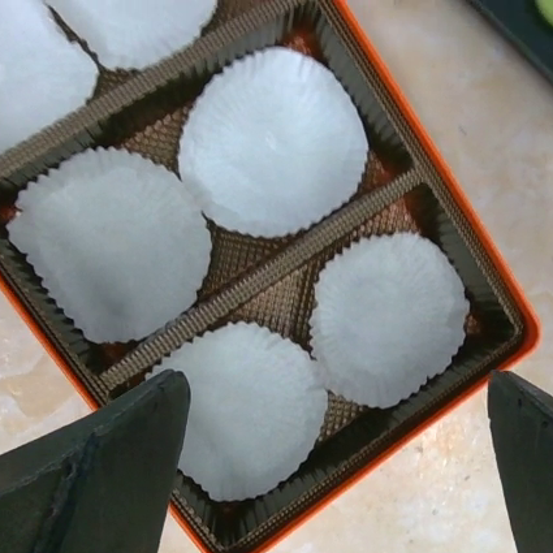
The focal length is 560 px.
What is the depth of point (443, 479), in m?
0.338
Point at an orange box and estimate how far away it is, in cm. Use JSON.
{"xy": [452, 220], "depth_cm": 28.8}
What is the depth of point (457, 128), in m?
0.332
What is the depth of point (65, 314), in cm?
27.0
